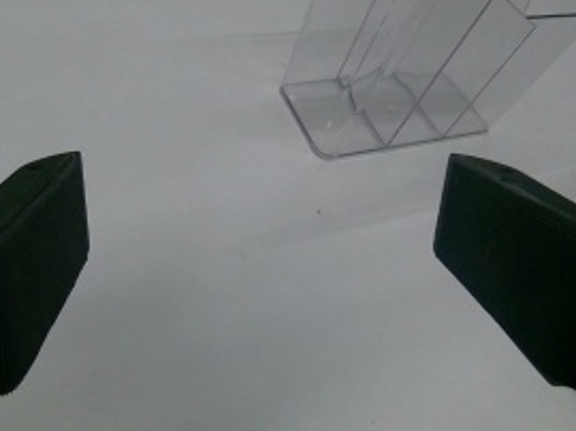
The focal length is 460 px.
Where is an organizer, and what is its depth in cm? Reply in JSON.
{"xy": [444, 18], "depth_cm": 18.7}
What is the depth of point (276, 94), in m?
0.273
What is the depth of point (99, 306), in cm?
17.8
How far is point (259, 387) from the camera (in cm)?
17.2
